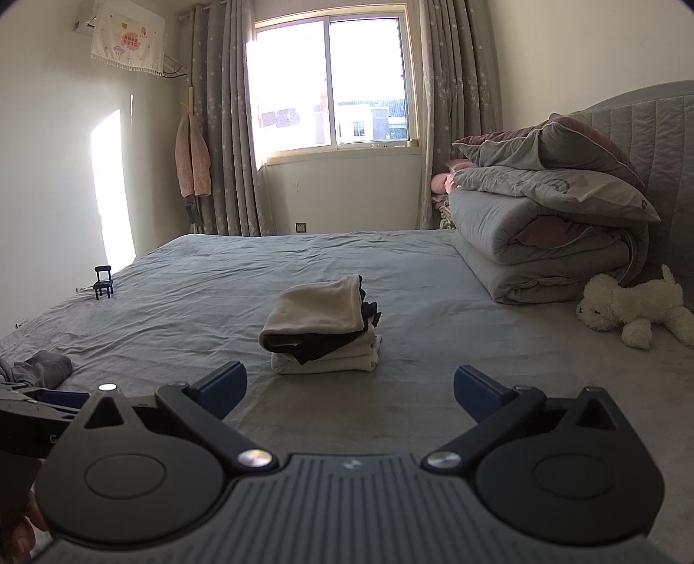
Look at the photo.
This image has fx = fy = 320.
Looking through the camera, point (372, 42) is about 2.2 meters away.
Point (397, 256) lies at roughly 1.2 meters from the camera.
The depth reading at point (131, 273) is 1.2 meters.
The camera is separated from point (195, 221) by 2.5 meters.
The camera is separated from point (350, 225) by 2.6 meters.
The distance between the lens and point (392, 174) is 2.4 meters.
